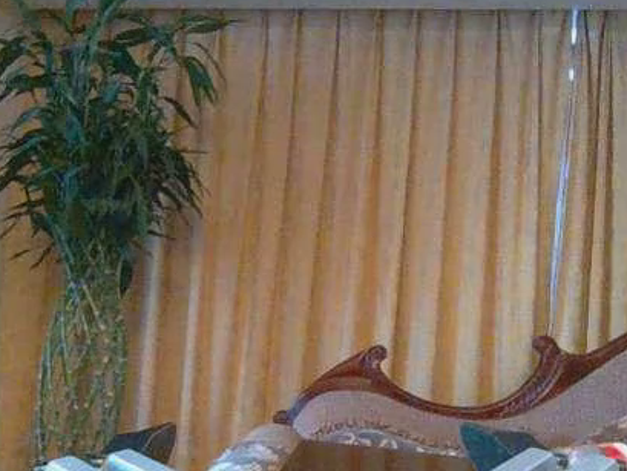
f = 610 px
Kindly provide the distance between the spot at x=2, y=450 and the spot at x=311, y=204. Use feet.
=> The distance separating the spot at x=2, y=450 and the spot at x=311, y=204 is roughly 6 feet.
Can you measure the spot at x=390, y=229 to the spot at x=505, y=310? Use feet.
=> The Euclidean distance from the spot at x=390, y=229 to the spot at x=505, y=310 measures 2 feet.
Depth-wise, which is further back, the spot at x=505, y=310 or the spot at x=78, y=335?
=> When the spot at x=505, y=310 and the spot at x=78, y=335 are compared by camera distance, the farther is the spot at x=505, y=310.
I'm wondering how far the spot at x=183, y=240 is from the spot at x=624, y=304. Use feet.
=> The estimated distance from the spot at x=183, y=240 to the spot at x=624, y=304 is 6 feet.
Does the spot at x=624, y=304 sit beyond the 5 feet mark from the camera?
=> yes
